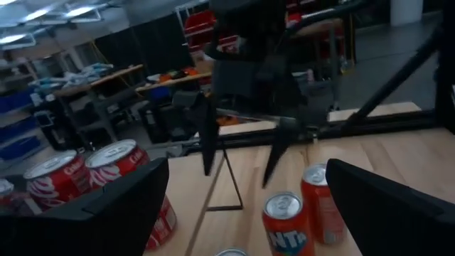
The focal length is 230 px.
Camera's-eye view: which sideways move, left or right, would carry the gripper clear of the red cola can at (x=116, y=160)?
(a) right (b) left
a
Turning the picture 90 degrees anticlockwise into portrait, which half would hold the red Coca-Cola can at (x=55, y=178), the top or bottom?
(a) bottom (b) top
a
